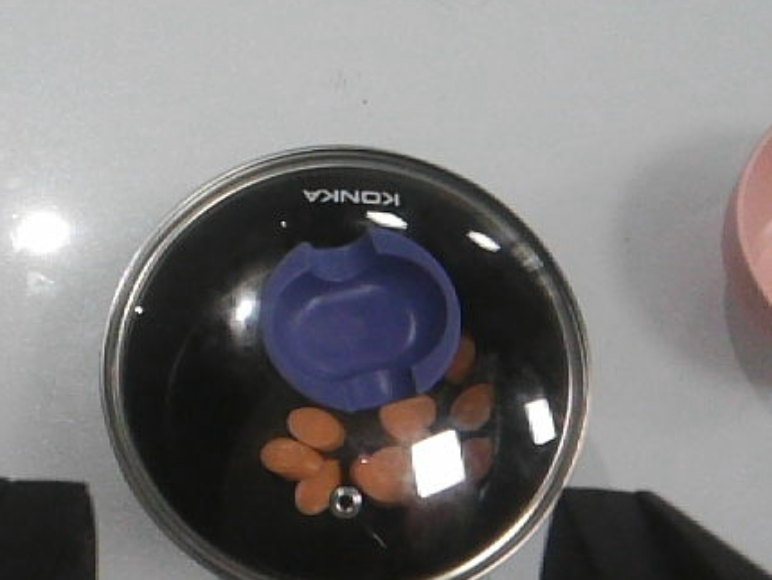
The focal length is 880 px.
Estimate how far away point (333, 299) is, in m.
0.276
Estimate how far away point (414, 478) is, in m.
0.295
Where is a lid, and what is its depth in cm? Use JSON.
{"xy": [344, 350], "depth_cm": 27.0}
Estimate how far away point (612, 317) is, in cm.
41.4
